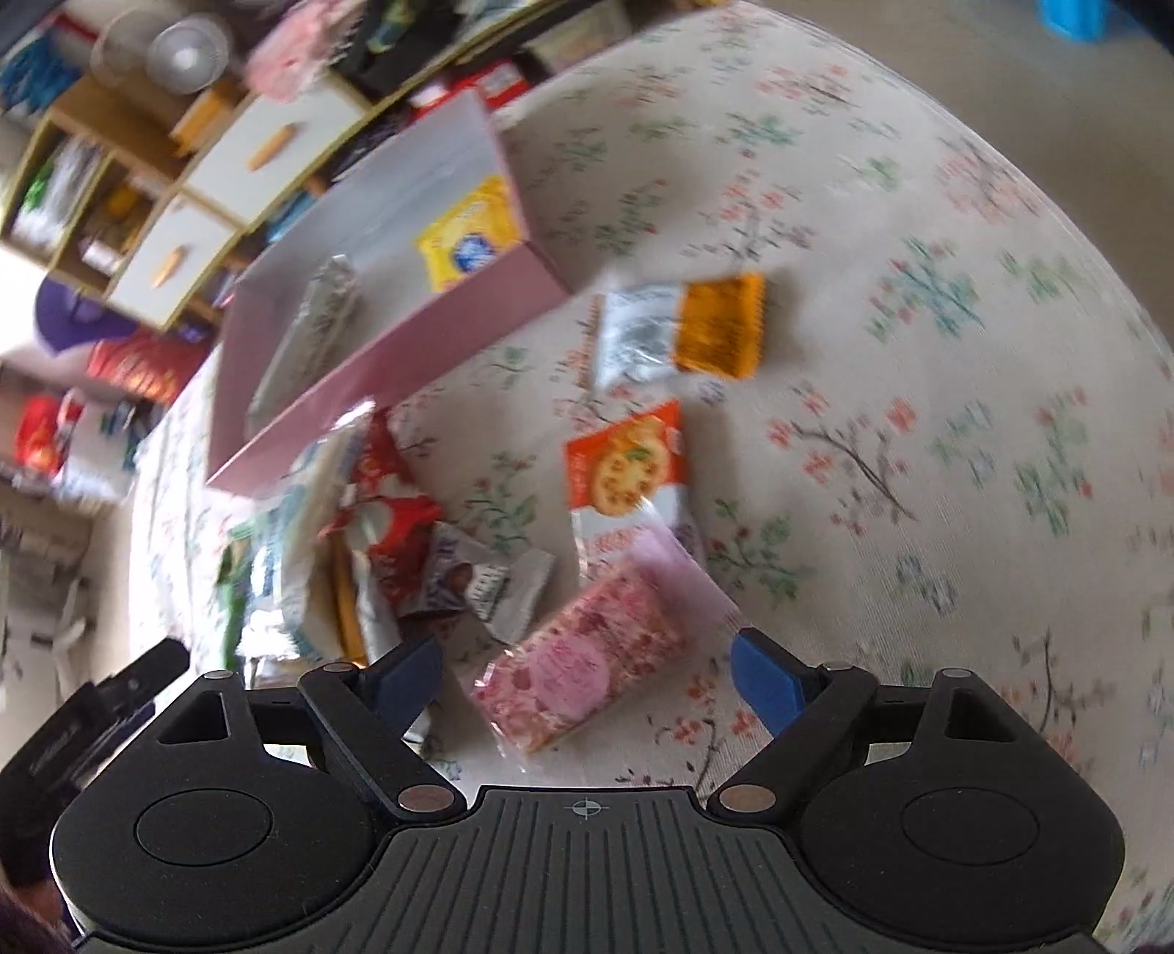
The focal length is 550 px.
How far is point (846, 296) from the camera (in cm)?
18.7
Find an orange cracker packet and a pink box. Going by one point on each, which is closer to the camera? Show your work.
Orange cracker packet: pixel (628, 470), depth: about 20.1 cm
Pink box: pixel (381, 366), depth: about 25.4 cm
Compare the depths: 20.1 < 25.4
Closer to the camera: orange cracker packet
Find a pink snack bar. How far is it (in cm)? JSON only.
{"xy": [579, 671], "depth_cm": 15.3}
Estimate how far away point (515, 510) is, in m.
0.232
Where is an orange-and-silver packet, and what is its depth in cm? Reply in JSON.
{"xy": [683, 329], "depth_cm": 20.2}
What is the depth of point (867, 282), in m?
0.184
